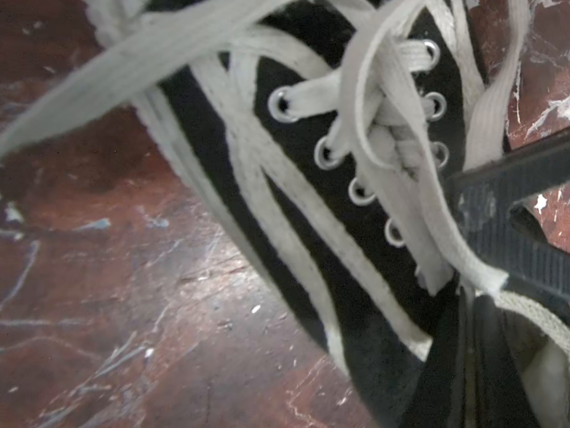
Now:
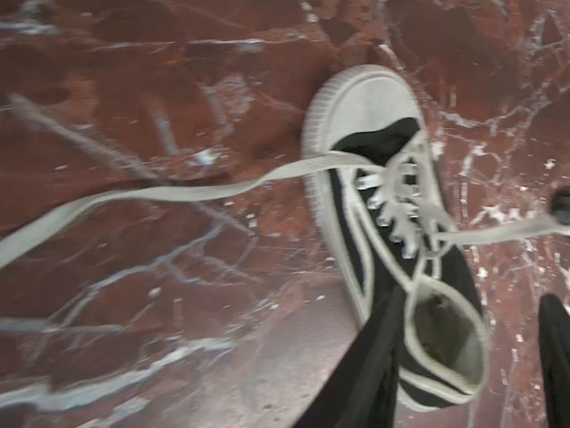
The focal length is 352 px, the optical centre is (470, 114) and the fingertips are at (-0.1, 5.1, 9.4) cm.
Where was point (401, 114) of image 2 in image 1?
out of view
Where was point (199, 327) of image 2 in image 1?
out of view
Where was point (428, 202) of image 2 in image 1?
[474, 135]
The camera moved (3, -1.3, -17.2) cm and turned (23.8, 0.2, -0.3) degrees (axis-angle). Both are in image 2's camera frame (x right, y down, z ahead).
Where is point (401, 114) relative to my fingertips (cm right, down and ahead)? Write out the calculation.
Same point in image 1: out of view, so can't triangulate
Depth by eye ≈ 27.8 cm
Right of the camera = (x - centre x) · depth / focal length = (401 - 470) · 27.8 / 352 = -5.4 cm
Down from the camera = (y - centre y) · depth / focal length = (114 - 114) · 27.8 / 352 = 0.0 cm
From the fingertips = (right, down, depth) - fingertips = (-5.4, 0.0, 27.8) - (-0.1, 5.1, 9.4) = (-5.3, -5.1, 18.4) cm
Between the fingers? no
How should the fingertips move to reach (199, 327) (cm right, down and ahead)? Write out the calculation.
Same point in image 1: out of view, so can't triangulate
Depth by eye ≈ 22.3 cm
Right of the camera ≈ -17.2 cm
Down from the camera ≈ 12.6 cm
From the fingertips = (right, down, depth) - fingertips = (-17.2, 12.6, 22.3) - (-0.1, 5.1, 9.4) = (-17.1, 7.5, 12.9) cm
Between the fingers? no
